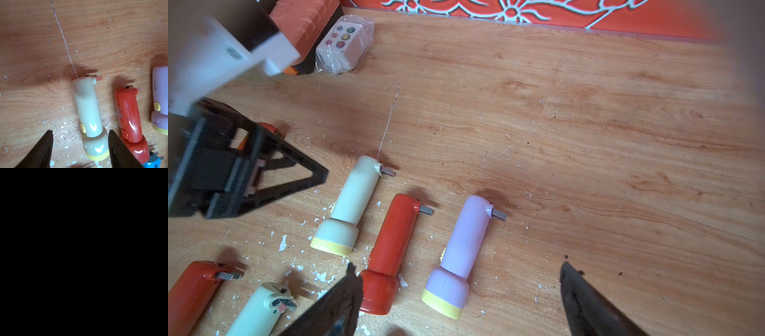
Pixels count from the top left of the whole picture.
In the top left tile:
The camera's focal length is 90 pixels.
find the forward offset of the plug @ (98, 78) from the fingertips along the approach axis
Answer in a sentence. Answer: Along the gripper's pointing direction, the plug @ (98, 78) lies ahead of the fingertips by 9.0 cm.
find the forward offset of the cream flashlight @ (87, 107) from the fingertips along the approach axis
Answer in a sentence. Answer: Along the gripper's pointing direction, the cream flashlight @ (87, 107) lies ahead of the fingertips by 5.0 cm.
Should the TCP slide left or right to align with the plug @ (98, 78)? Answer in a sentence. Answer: In this image, the plug @ (98, 78) sits on the gripper's right.
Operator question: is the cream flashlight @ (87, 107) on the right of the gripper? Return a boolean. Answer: True
